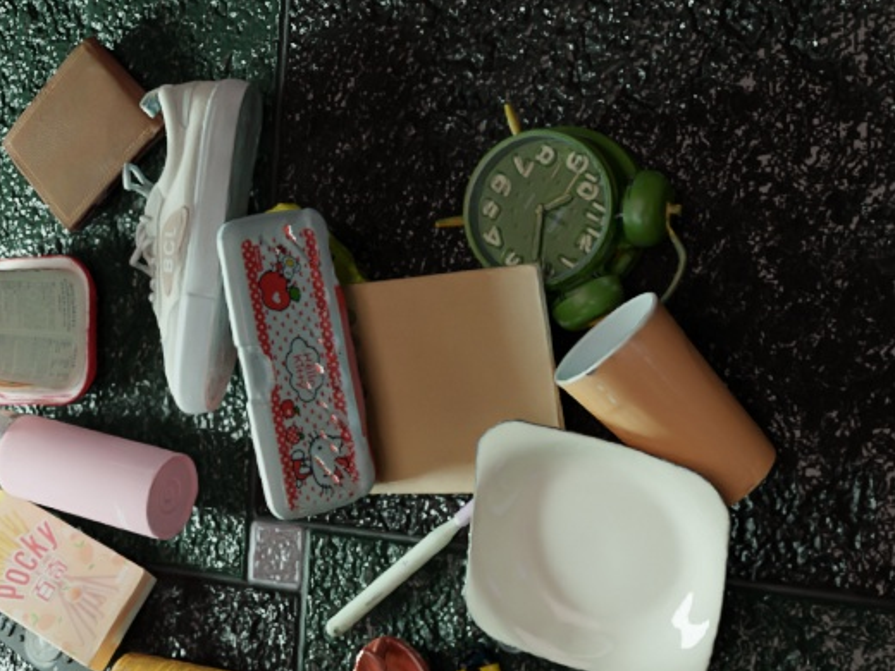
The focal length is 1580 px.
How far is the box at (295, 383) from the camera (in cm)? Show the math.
Endpoints: (268, 211), (327, 513)
Real span ≈ 20.5 cm
Span in pixels = √((327 − 268)² + (513 − 211)²) = 308 px
Distance = focal length × real span ÷ span in pixels = 1580 × 20.5 ÷ 308 = 105.2 cm
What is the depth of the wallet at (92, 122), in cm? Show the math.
Endpoints: (133, 77), (33, 191)
Real span ≈ 11.8 cm
Span in pixels = √((133 − 33)² + (191 − 77)²) = 152 px
Distance = focal length × real span ÷ span in pixels = 1580 × 11.8 ÷ 152 = 122.7 cm
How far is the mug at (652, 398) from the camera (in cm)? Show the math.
Endpoints: (594, 325), (736, 502)
Real span ≈ 13.6 cm
Span in pixels = √((736 − 594)² + (502 − 325)²) = 227 px
Distance = focal length × real span ÷ span in pixels = 1580 × 13.6 ÷ 227 = 94.7 cm
